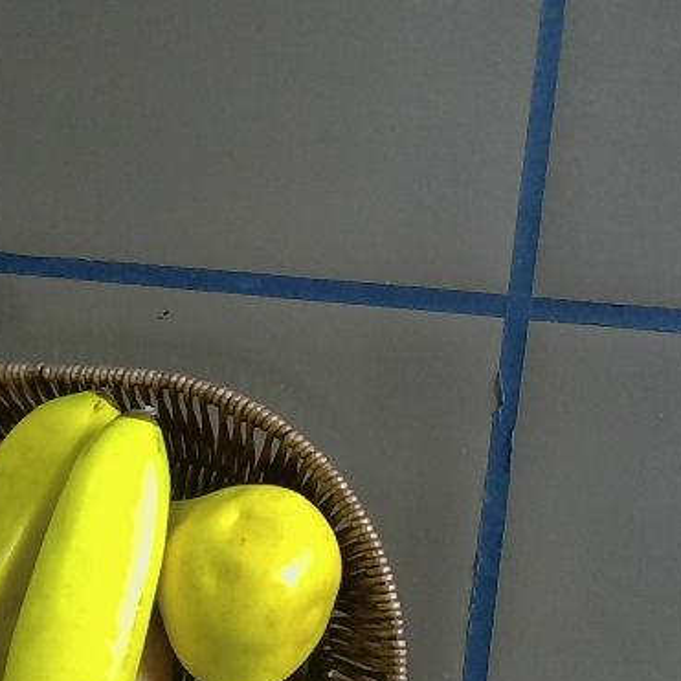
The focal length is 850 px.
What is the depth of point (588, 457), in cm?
35.7
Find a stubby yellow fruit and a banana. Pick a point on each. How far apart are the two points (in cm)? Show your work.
Stubby yellow fruit: pixel (248, 582), depth ≈ 29.0 cm
Banana: pixel (78, 641), depth ≈ 27.0 cm
Offset in the image plane ≈ 5.3 cm
Depth offset = 29.0 − 27.0 = 2.0 cm
Straight-line distance = √(offset in the image plane² + depth offset²) = √(5.3² + 2.0²) = 5.7 cm
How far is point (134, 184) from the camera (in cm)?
39.4
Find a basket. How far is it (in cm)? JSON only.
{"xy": [224, 439], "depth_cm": 35.3}
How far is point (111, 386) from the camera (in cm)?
34.2
